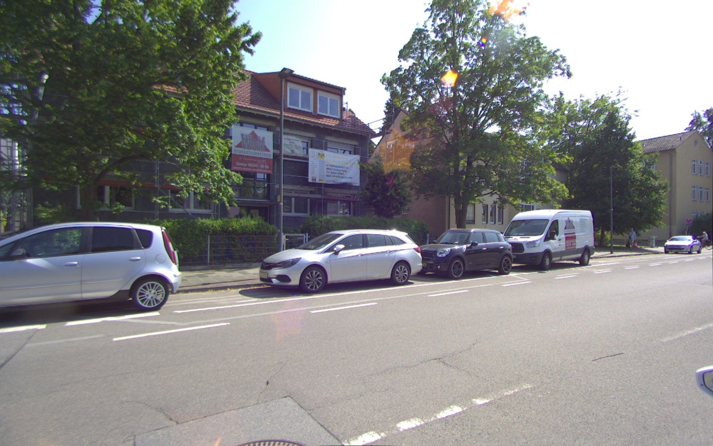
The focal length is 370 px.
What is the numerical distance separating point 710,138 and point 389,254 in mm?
73322

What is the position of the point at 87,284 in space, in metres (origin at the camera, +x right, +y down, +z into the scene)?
(-4.49, 0.94, 6.05)

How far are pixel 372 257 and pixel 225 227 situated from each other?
219 inches

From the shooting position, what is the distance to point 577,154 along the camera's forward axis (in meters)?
36.6

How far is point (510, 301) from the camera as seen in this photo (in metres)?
7.48

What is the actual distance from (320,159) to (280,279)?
12466mm

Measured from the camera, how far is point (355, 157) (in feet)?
70.2

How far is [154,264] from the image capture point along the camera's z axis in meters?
6.62

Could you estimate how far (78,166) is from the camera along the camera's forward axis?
35.6ft

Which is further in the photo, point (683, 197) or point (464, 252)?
point (683, 197)

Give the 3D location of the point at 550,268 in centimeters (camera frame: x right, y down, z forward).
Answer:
(709, 154, 1357)

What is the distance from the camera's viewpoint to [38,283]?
5696 millimetres

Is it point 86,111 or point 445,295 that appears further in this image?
point 86,111

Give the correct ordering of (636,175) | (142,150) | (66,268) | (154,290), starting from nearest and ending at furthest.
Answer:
(66,268) < (154,290) < (142,150) < (636,175)

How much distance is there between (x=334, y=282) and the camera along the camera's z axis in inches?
386

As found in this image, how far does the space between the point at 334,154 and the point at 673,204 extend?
54030 mm

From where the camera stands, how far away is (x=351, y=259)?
9208mm

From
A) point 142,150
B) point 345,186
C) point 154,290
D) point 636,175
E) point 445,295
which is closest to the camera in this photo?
point 154,290

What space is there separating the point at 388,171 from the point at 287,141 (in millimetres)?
5457

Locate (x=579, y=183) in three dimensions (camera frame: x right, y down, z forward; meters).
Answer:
(20.85, -3.80, 34.67)

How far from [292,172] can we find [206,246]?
872cm

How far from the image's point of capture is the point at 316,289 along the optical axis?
28.3 ft

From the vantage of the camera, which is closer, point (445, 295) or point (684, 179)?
point (445, 295)
